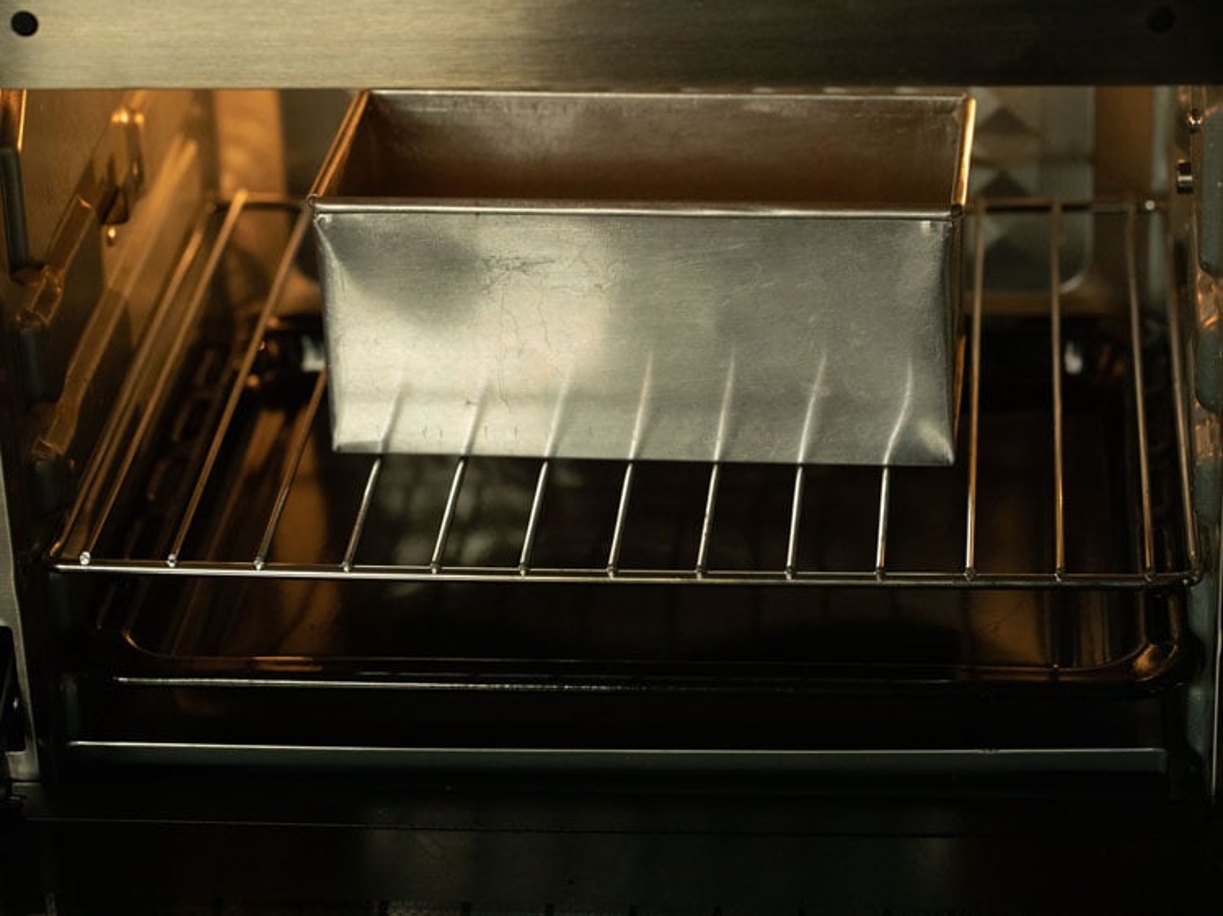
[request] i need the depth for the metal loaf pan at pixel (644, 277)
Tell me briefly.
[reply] Maybe 951 mm.
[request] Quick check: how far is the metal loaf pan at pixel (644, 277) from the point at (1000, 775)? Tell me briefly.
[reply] Roughly 192 mm.
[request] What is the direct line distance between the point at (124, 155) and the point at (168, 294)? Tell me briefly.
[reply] Best guess: 65 mm.
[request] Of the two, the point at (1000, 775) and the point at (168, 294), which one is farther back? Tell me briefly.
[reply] The point at (168, 294) is further away.
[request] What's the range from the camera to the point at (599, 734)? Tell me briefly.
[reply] 959 mm.
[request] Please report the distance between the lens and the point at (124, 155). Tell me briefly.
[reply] Looks like 1047 mm.
